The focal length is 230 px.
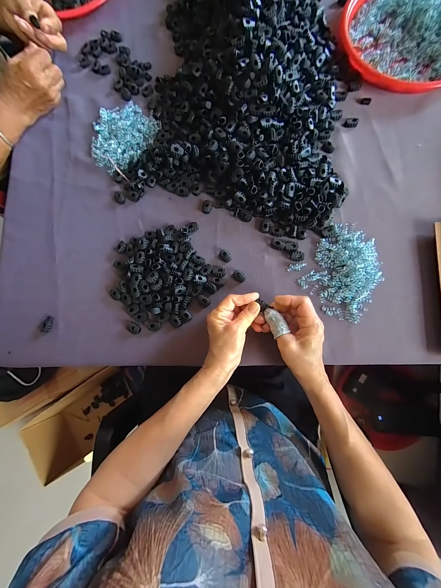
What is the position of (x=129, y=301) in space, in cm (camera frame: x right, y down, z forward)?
(-15.2, 1.3, 38.4)

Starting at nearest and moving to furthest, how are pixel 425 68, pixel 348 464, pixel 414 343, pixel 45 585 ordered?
pixel 45 585
pixel 348 464
pixel 414 343
pixel 425 68

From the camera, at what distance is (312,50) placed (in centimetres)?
40.6

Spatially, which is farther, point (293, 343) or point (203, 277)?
point (203, 277)

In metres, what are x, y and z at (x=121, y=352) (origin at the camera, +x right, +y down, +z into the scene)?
(-0.166, 0.098, 0.383)

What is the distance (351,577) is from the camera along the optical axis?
167mm

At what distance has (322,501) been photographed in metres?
0.226

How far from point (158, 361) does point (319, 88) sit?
0.548 m

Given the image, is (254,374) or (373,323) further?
(254,374)

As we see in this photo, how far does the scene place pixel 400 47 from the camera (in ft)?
1.366

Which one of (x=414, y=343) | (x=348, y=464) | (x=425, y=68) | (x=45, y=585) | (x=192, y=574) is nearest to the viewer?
(x=192, y=574)

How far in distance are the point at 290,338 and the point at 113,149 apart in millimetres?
460

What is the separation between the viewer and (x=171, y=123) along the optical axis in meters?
0.427

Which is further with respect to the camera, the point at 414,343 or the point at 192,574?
the point at 414,343

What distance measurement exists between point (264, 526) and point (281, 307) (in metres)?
0.232

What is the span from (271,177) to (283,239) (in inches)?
3.98

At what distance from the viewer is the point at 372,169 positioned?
15.52 inches

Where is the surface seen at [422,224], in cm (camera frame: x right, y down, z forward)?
(32.6, -11.2, 37.0)

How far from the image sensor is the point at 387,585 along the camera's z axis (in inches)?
6.60

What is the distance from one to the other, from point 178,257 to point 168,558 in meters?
0.336

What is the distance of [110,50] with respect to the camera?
0.471 metres

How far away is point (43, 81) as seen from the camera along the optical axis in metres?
0.422

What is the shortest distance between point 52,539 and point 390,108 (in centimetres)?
75.6
